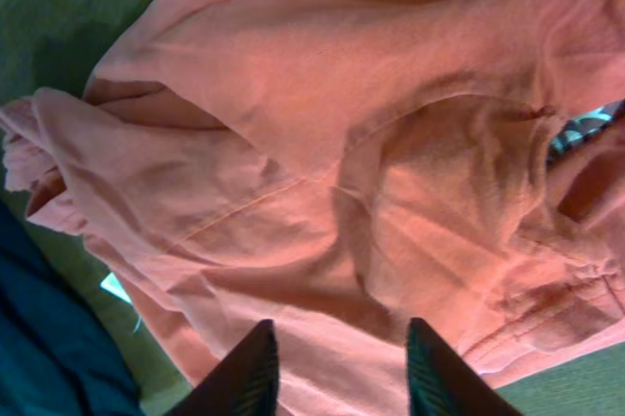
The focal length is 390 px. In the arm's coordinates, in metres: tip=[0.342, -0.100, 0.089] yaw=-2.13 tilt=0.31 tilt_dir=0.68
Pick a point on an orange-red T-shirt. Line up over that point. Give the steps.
Orange-red T-shirt: at (442, 164)
Where the gripper would land: (392, 227)
Error right in the picture ≈ 0.017 m
Error up in the picture ≈ 0.026 m
Picture right, in the arm's axes = (cos(yaw), sin(yaw)) = (cos(-2.13), sin(-2.13)) = (-0.531, -0.848)
Picture up, in the arm's axes = (-sin(yaw), cos(yaw)) = (0.848, -0.531)
Move = error right × picture right + error up × picture up = 0.017 × (-0.531, -0.848) + 0.026 × (0.848, -0.531) = (0.013, -0.028) m
New position = tip + move = (0.342, -0.100) + (0.013, -0.028) = (0.355, -0.128) m
Distance to move = √(0.013² + (-0.028)²) = 0.031 m
Lined up to begin with (within 0.02 m)? 0.031 ≥ 0.02, so no
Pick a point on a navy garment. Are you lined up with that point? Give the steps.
Navy garment: at (8, 332)
Where the gripper would land: (392, 227)
Error right in the picture ≈ -0.218 m
Error up in the picture ≈ -0.088 m
Picture right, in the arm's axes = (cos(yaw), sin(yaw)) = (cos(-2.13), sin(-2.13)) = (-0.531, -0.848)
Picture up, in the arm's axes = (-sin(yaw), cos(yaw)) = (0.848, -0.531)
Move = error right × picture right + error up × picture up = -0.218 × (-0.531, -0.848) + (-0.088) × (0.848, -0.531) = (0.041, 0.232) m
New position = tip + move = (0.342, -0.100) + (0.041, 0.232) = (0.383, 0.132) m
Distance to move = √(0.041² + 0.232²) = 0.236 m
Lined up (within 0.02 m)? 0.236 ≥ 0.02, so no
